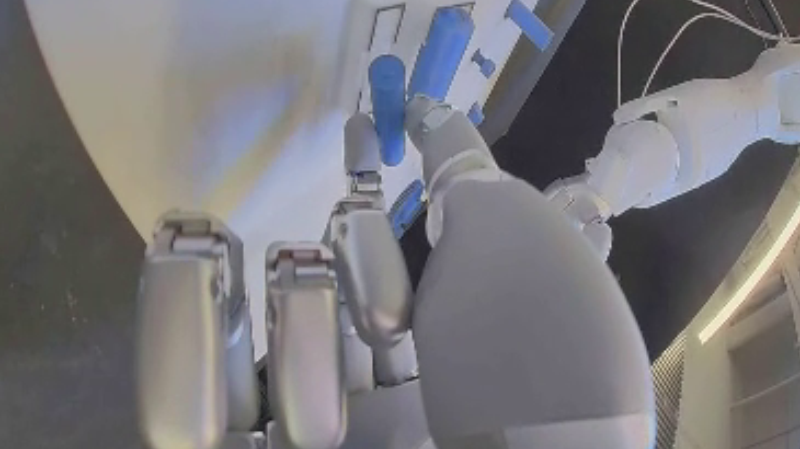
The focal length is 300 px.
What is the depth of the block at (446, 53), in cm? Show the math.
Physical size: about 2.1 cm
Opposite edges: (424, 44), (460, 59)
Size in the image = sqrt((460 - 424)^2 + (59 - 44)^2) = 39 px
Depth = focal length * physical size / size in the image = 300 * 2.1 / 39 = 16.2 cm
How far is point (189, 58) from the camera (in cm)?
7.4
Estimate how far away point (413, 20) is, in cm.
15.1
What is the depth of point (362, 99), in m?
0.150
